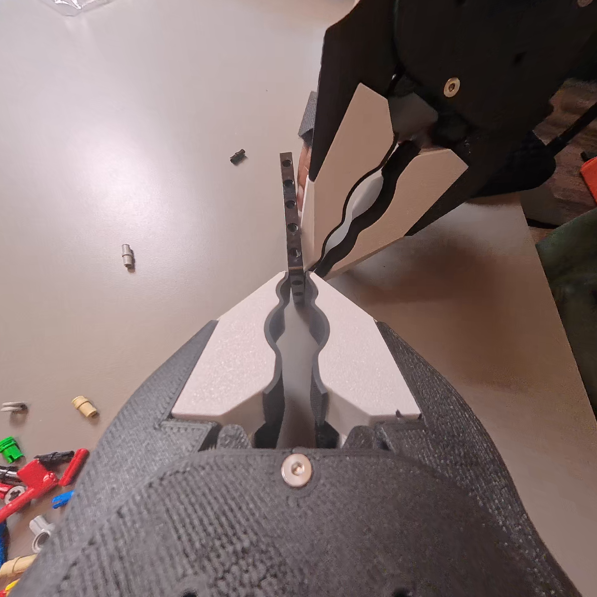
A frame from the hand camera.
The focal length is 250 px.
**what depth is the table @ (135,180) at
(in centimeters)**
19.9 cm

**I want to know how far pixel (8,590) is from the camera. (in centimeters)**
10.4 cm

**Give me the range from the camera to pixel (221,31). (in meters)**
0.301 m

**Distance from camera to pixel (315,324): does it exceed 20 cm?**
no

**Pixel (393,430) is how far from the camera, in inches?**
2.4 in

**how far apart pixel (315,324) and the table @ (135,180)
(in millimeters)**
195 mm

